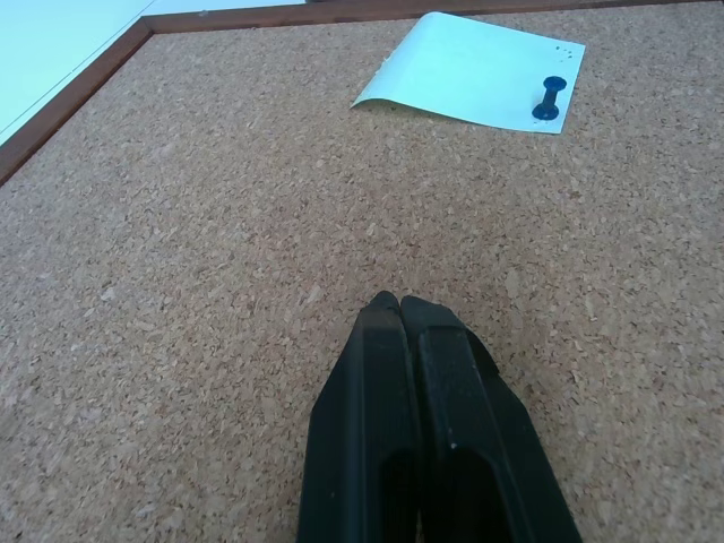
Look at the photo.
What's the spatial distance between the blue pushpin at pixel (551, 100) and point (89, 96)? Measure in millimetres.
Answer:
Approximately 200 mm
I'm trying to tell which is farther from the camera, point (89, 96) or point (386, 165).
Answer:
Point (89, 96)
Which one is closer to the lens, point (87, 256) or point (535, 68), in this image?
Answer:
Point (87, 256)
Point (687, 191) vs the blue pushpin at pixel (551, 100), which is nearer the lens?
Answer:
Point (687, 191)
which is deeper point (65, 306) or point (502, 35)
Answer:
Point (502, 35)
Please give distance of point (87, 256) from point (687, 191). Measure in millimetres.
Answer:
Approximately 174 mm
